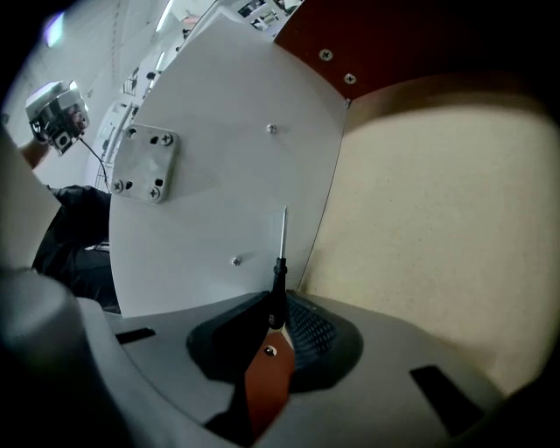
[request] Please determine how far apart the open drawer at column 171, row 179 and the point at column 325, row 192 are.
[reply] The camera can't see the open drawer from here.
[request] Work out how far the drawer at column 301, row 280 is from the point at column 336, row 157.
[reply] I can't find the drawer in this picture.
